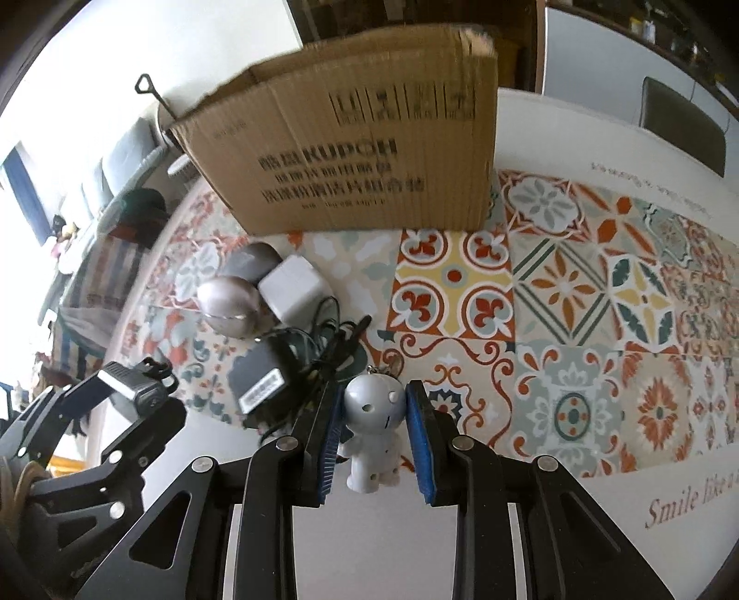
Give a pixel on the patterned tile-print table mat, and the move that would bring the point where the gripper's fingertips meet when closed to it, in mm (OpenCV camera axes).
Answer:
(578, 286), offset (159, -61, 52)

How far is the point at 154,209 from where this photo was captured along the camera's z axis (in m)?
0.359

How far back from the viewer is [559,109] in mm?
311

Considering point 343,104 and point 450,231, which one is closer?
point 343,104

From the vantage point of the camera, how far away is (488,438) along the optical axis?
153 mm

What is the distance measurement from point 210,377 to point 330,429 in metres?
0.177

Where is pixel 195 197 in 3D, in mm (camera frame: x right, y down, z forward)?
(-282, -191, 357)

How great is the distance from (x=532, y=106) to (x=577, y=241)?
320 mm

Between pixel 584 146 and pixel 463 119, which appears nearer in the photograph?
pixel 463 119

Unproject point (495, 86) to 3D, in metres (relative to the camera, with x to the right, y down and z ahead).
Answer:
(0.064, -0.122, 0.102)

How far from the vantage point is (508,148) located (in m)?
0.268

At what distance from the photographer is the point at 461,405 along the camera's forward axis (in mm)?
165

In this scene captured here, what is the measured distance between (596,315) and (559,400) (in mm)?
76

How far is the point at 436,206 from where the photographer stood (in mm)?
197

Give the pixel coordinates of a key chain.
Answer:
(372, 436)

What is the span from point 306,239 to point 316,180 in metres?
0.070

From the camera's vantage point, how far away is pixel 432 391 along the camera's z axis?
0.173m

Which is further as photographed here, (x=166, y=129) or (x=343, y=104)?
(x=166, y=129)

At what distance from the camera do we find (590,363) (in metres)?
0.155

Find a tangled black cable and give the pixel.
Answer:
[314, 348]
